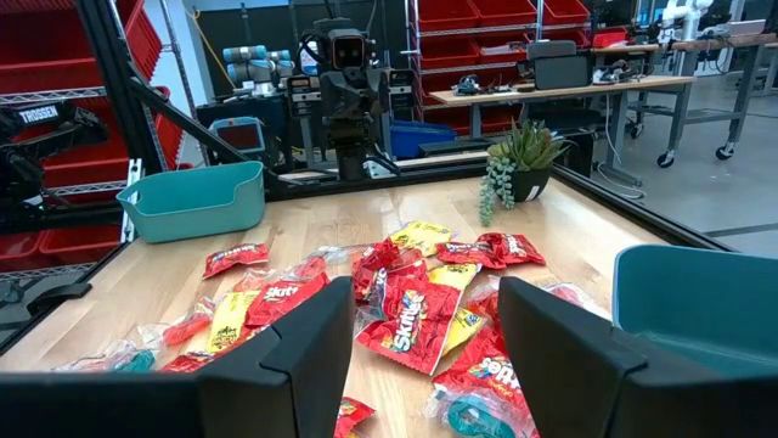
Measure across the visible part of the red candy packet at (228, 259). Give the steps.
Real span ≈ 7.8 cm
Opposite edges: (205, 266), (266, 249)
Span in pixels = √((266 - 205)² + (266 - 249)²) = 63 px
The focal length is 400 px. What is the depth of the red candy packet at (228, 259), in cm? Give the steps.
Distance from the camera = focal length · real span / span in pixels = 400 · 7.8 / 63 = 49.5 cm
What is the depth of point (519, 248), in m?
0.449
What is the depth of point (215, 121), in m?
2.420
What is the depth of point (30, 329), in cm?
41.2
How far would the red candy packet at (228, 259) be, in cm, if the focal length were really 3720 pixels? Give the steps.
Distance from the camera = focal length · real span / span in pixels = 3720 · 7.8 / 63 = 460.6 cm
